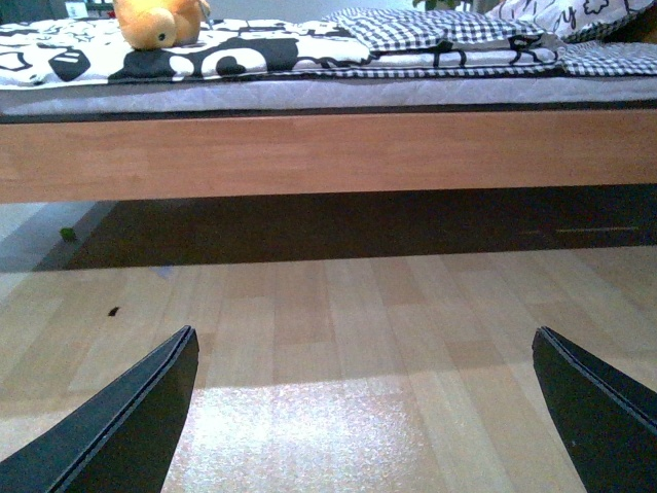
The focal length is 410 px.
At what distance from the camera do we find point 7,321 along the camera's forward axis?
35.02 inches

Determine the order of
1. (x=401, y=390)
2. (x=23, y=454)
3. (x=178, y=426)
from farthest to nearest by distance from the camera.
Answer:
(x=401, y=390), (x=178, y=426), (x=23, y=454)

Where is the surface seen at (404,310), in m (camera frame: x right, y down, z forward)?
(0.174, 0.146, 0.933)

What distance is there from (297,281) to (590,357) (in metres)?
0.946

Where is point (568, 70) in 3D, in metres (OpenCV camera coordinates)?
(0.487, -0.358, 0.827)

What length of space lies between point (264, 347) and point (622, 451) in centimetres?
80.7

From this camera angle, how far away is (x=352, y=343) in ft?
2.779

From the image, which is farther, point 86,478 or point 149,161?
point 149,161

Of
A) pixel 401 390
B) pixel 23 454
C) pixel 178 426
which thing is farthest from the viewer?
pixel 401 390

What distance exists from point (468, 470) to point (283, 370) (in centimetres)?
35.9

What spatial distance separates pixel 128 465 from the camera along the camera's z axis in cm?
7.3

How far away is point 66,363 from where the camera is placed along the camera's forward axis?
780 millimetres

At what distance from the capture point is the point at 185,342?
0.093m

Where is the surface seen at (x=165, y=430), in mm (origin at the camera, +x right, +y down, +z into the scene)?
(-34, 38, 85)

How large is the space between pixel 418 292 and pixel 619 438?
3.047 ft

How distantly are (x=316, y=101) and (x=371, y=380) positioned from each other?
544mm

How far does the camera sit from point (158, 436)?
0.082 metres

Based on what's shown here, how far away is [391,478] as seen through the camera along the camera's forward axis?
59.4 cm

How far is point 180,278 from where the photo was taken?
1027 millimetres

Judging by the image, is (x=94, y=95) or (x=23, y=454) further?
(x=94, y=95)

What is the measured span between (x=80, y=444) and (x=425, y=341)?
83.2 cm

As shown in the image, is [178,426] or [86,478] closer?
[86,478]

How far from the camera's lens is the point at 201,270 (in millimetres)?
1056
